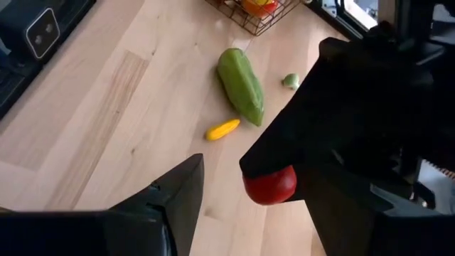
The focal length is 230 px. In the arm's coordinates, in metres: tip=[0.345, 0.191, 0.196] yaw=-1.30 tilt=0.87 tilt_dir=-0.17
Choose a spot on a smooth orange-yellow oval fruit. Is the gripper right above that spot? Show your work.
Smooth orange-yellow oval fruit: at (218, 131)
Spot straight below the gripper: (240, 171)
Error right in the picture ≈ 0.069 m (as if seen from straight overhead; perspective puts the point's pixel left of the landing spot)
Error up in the picture ≈ 0.101 m
Picture right, in the arm's axes = (cos(yaw), sin(yaw)) = (cos(-1.30), sin(-1.30)) = (0.267, -0.964)
Picture up, in the arm's axes = (-sin(yaw), cos(yaw)) = (0.964, 0.267)
Move = error right × picture right + error up × picture up = 0.069 × (0.267, -0.964) + 0.101 × (0.964, 0.267) = (0.116, -0.040) m
Target = tip + move = (0.345, 0.191) + (0.116, -0.040) = (0.461, 0.151) m
Length of the move = √(0.116² + (-0.040)²) = 0.123 m
Lined up (within 0.02 m)? 0.123 ≥ 0.02, so no
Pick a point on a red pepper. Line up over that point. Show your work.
Red pepper: at (271, 188)
Spot straight below the gripper: (240, 171)
Error right in the picture ≈ 0.014 m
Error up in the picture ≈ -0.008 m
Picture right, in the arm's axes = (cos(yaw), sin(yaw)) = (cos(-1.30), sin(-1.30)) = (0.267, -0.964)
Picture up, in the arm's axes = (-sin(yaw), cos(yaw)) = (0.964, 0.267)
Move = error right × picture right + error up × picture up = 0.014 × (0.267, -0.964) + (-0.008) × (0.964, 0.267) = (-0.004, -0.016) m
Target = tip + move = (0.345, 0.191) + (-0.004, -0.016) = (0.341, 0.175) m
Length of the move = √((-0.004)² + (-0.016)²) = 0.016 m
Lined up before the move (within 0.02 m)? 0.016 < 0.02, so yes
